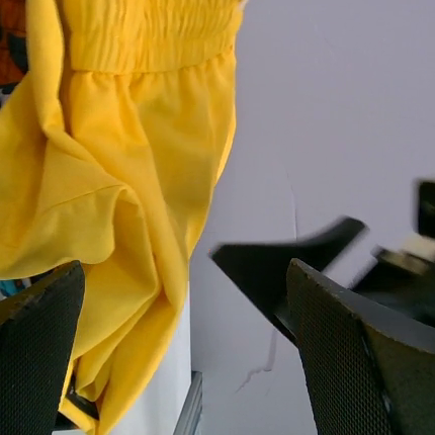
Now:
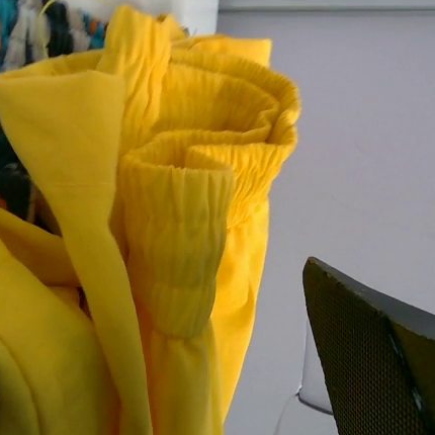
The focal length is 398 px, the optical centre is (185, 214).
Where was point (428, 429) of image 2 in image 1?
on the gripper
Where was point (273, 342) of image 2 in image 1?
[269, 231]
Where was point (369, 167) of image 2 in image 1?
[343, 54]
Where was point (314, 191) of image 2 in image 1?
[293, 85]
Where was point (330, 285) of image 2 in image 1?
on the gripper
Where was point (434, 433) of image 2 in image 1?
on the gripper
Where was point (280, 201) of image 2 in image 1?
[263, 99]
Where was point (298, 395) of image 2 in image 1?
hidden
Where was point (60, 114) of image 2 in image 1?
out of view
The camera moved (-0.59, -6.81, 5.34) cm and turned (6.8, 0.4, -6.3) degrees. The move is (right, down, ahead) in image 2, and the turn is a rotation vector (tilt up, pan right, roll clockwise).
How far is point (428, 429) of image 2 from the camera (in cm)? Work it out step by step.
Same point in image 1: it moves with the camera, so can't triangulate
Depth by eye ≈ 7.4 cm
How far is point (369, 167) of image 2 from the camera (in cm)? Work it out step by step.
Same point in image 1: (343, 54)
Lens distortion: small
Without the rotation = (343, 54) rotated by (-6.8, -0.4, 6.3) degrees = (348, 124)
Parallax in y = 124 - 167 = -43 px
Pixels from centre = 124 - 214 = -90 px
Depth = (focal length * move down - pixels from centre * move ahead) / parallax = (398 * (-6.81) - (-90) * 5.34) / (-43) = (-2710.38 - (-480.6)) / (-43) = -2229.78 / (-43) = 51.9 cm
